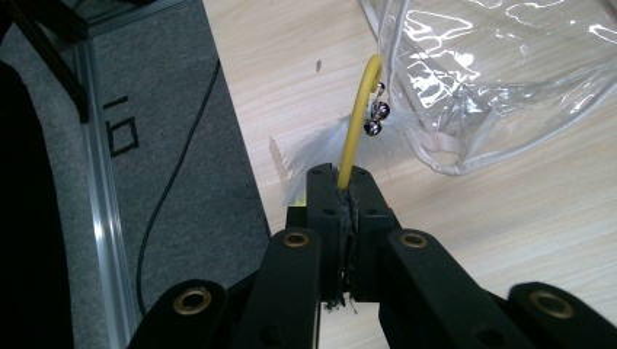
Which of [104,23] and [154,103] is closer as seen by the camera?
[154,103]

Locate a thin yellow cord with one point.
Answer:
(357, 124)

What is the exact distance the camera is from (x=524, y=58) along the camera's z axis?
1.145 feet

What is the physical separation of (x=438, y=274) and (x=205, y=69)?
4.003 feet

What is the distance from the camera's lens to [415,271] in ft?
0.210

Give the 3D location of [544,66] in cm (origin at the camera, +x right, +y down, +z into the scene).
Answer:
(26.0, -12.0, 34.4)

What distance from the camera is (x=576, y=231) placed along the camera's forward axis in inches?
12.15

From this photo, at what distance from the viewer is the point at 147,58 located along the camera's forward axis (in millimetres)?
1186

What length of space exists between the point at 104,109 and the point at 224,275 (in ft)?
2.519

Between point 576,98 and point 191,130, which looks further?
point 191,130

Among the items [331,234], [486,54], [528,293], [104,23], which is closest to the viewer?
[528,293]

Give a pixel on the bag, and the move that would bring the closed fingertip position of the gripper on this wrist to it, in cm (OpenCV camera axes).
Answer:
(495, 80), offset (19.8, -11.2, 23.4)

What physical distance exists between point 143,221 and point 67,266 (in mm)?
293

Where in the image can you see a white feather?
[320, 146]

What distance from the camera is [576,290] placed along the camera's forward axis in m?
0.299

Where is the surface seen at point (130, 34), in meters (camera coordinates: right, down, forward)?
(-0.695, -0.548, 1.221)

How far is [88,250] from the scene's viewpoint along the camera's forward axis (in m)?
1.054

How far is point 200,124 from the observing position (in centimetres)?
110.1

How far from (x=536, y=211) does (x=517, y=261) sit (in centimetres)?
5.4

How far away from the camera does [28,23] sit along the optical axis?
101.4 centimetres
